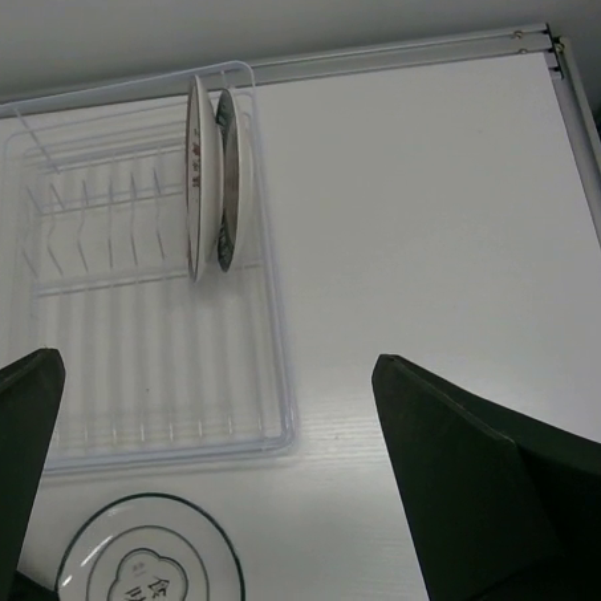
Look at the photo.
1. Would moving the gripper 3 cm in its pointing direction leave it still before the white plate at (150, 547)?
Yes.
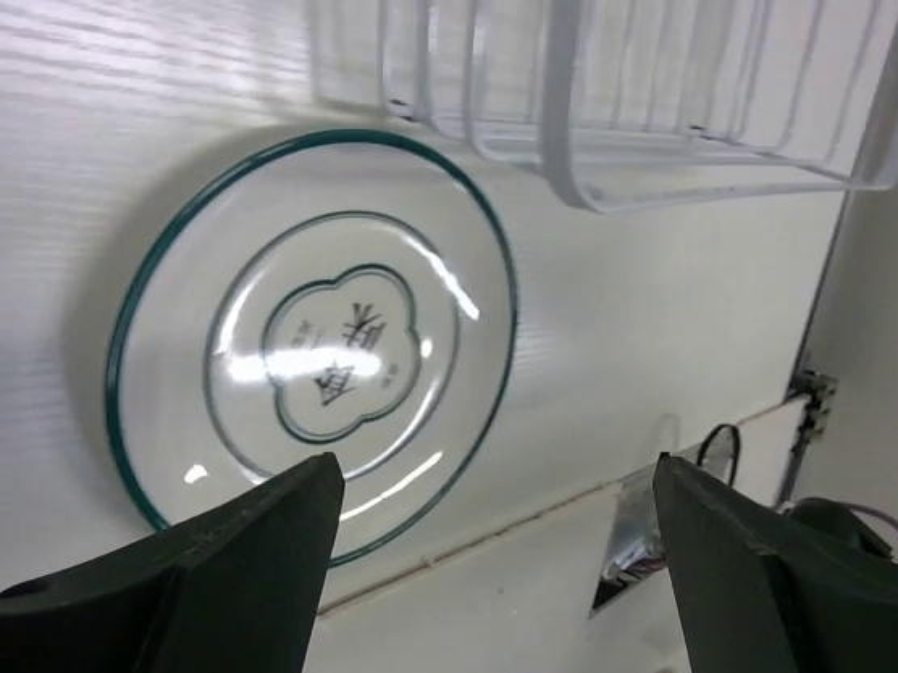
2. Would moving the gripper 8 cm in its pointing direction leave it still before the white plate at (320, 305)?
Yes.
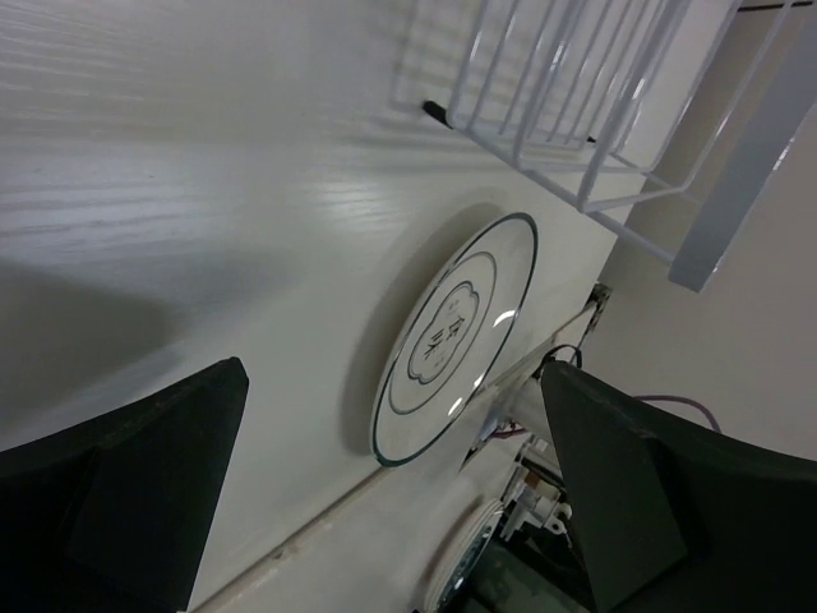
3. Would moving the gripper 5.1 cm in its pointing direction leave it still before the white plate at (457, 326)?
Yes.
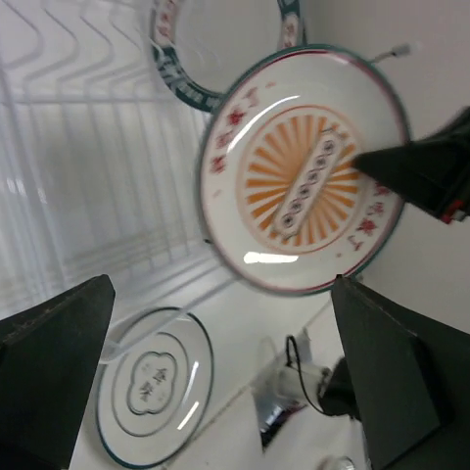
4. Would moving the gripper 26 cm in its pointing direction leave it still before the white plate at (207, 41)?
Yes.
